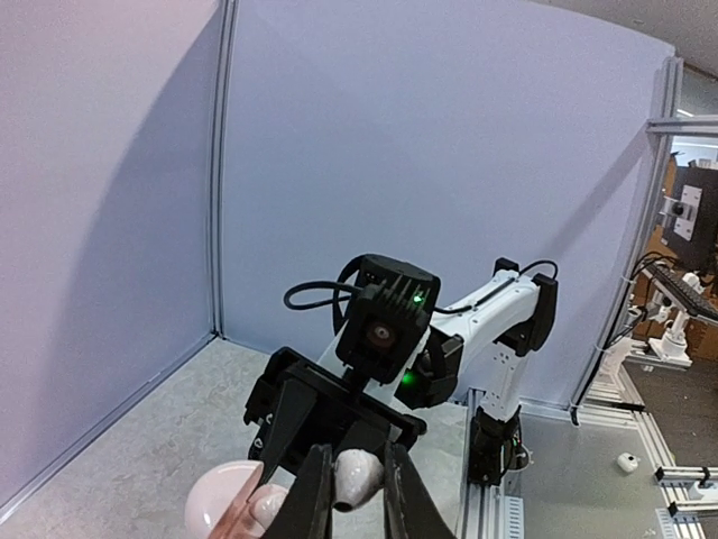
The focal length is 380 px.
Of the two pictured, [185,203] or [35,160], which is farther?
[185,203]

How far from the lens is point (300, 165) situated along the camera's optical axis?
0.873 m

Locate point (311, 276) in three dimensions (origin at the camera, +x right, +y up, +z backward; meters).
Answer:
(-0.112, -0.031, -0.954)

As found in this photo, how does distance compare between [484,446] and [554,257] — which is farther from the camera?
[554,257]

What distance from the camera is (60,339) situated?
1.780ft

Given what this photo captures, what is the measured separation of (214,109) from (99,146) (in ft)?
1.206

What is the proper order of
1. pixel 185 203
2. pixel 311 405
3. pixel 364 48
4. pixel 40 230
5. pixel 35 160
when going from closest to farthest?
pixel 311 405
pixel 35 160
pixel 40 230
pixel 364 48
pixel 185 203

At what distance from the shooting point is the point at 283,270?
97.4 centimetres

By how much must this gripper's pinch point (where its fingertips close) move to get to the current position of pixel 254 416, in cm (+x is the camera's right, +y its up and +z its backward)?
(-6.9, -4.9, -14.4)

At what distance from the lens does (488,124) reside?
0.727 meters

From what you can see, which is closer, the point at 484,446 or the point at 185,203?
the point at 484,446

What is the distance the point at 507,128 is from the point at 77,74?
0.819 m

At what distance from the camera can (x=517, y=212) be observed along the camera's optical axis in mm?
767

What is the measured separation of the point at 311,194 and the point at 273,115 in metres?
0.216

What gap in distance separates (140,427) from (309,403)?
26.86 inches

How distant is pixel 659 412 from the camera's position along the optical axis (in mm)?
835

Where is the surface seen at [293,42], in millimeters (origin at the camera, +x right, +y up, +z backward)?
(-146, 516, -780)

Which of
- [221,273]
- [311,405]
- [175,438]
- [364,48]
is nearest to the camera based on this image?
[311,405]

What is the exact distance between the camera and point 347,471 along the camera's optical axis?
3.29 inches

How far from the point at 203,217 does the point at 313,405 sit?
853mm

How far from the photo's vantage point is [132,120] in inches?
24.65

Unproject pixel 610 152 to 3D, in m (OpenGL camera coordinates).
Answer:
(0.540, 0.237, -0.663)

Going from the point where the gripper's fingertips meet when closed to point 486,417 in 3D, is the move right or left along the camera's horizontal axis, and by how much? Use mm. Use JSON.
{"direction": "right", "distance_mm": 246}

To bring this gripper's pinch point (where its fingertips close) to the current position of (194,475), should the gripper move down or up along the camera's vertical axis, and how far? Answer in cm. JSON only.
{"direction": "down", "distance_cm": 33.4}

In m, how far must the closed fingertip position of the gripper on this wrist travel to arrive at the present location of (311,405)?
0.109

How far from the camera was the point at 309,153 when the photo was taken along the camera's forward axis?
85.7 cm

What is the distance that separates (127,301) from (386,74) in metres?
0.737
